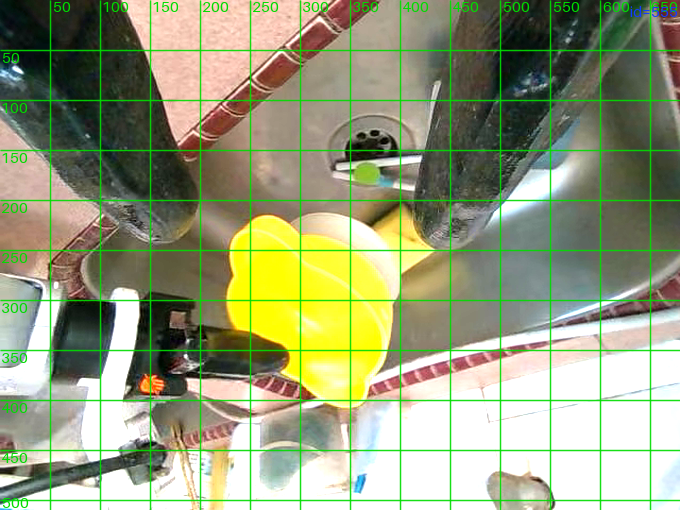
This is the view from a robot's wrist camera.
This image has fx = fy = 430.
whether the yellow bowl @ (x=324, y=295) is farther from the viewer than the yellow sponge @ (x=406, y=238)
Nope
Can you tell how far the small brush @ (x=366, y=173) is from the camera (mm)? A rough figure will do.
425
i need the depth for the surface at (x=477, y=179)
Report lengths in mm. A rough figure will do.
71
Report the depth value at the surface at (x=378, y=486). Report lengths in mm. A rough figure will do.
449
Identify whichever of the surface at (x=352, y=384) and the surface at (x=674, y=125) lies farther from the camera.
surface at (x=352, y=384)
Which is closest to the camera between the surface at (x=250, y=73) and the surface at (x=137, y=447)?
surface at (x=250, y=73)
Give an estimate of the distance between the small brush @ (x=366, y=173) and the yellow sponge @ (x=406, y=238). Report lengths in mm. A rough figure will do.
87
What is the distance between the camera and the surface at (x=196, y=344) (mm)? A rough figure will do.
220
